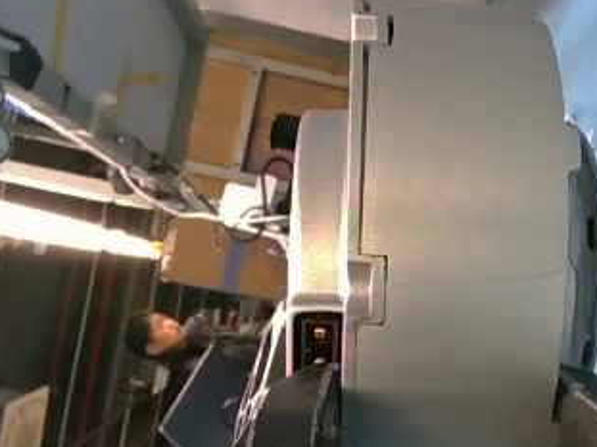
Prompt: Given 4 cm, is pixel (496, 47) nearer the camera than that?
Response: No

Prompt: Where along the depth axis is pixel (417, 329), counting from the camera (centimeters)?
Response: About 8.5 cm

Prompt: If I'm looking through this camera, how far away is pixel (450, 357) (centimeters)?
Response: About 8.6 cm

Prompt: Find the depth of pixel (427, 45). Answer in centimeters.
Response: About 9.9 cm

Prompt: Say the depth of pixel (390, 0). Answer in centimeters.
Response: About 10.4 cm

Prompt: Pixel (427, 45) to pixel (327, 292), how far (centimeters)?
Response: About 3.5 cm

